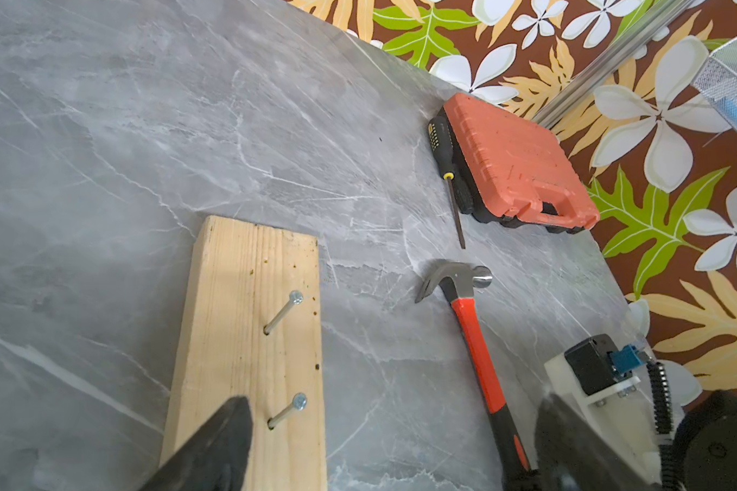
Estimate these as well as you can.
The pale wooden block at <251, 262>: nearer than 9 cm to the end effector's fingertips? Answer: No
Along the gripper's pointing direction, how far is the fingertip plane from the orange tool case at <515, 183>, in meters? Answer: Close to 0.389 m.
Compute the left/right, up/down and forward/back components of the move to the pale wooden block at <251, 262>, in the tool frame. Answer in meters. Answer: The hand-frame displacement from the fingertips to the pale wooden block at <251, 262> is 0.093 m left, 0.048 m down and 0.138 m forward.
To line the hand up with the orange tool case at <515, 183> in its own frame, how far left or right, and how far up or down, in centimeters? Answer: The alignment correction needed for the orange tool case at <515, 183> in the gripper frame is 16.5 cm right and 10.0 cm down.
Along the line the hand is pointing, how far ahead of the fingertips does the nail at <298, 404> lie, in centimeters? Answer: About 5.7 cm.
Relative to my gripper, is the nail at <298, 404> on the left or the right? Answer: From what I can see, left.
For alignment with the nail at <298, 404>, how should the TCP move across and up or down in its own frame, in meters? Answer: To line the gripper up with the nail at <298, 404> in its own frame, it should move 0.046 m left and 0.070 m down.
